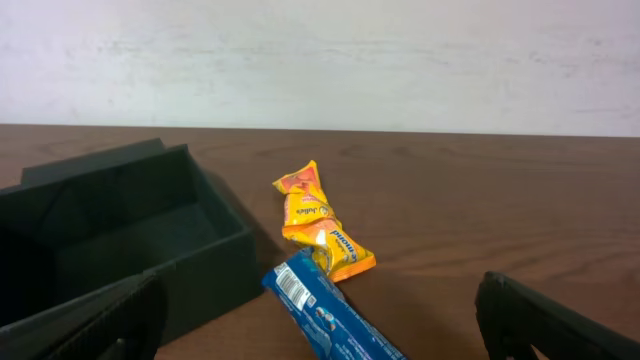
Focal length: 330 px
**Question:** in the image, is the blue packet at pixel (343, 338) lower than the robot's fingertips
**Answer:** Yes

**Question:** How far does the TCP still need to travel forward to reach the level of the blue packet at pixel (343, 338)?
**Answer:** 8 cm

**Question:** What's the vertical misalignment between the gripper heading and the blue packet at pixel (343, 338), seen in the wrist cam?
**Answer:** Down 12 cm

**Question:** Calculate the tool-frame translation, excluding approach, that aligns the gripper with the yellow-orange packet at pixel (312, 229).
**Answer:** Left 1 cm, down 11 cm

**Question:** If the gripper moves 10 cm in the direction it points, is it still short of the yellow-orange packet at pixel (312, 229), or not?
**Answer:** Yes

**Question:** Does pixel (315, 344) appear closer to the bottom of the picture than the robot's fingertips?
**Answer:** Yes

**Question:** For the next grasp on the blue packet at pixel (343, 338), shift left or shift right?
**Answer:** Right

